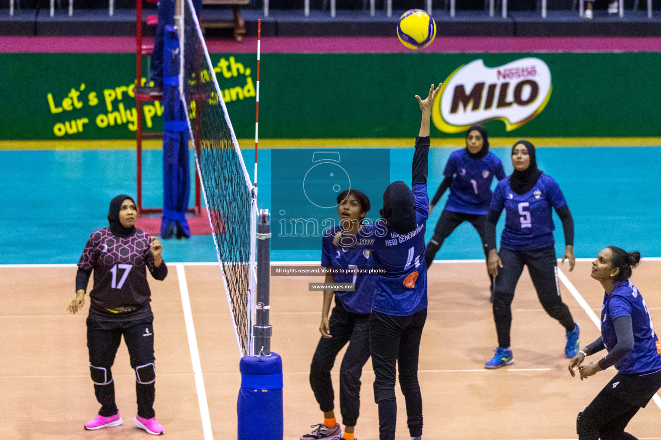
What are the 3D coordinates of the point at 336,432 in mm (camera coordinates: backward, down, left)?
(-14984, 1721, -47)

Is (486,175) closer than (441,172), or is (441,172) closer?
(486,175)

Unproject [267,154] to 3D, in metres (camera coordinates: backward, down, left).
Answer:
(-38.50, -1.37, 1.32)

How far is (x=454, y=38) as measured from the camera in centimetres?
4444

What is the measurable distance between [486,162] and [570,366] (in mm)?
9181

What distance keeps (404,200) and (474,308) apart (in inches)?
368

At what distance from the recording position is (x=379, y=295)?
523 inches

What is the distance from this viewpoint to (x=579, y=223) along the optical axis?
2966cm

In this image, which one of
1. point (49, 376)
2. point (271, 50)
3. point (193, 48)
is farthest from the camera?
point (271, 50)

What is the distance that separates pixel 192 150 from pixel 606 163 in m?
9.10

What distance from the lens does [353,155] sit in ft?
129

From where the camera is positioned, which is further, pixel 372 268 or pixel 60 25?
pixel 60 25

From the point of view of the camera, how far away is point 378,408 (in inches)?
523

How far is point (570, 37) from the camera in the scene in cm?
4531

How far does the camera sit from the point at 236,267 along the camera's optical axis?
664 inches

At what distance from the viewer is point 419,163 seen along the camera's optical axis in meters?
13.5

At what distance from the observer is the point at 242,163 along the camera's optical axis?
43.0 feet

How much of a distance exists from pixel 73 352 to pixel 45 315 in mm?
2135

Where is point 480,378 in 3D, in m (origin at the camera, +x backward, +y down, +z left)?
(-17.84, 1.52, -1.45)

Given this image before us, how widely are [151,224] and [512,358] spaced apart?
435 inches

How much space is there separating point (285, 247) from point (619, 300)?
1505cm

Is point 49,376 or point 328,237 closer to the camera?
point 328,237

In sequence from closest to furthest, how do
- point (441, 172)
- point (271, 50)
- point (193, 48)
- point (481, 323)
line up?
point (481, 323)
point (193, 48)
point (441, 172)
point (271, 50)
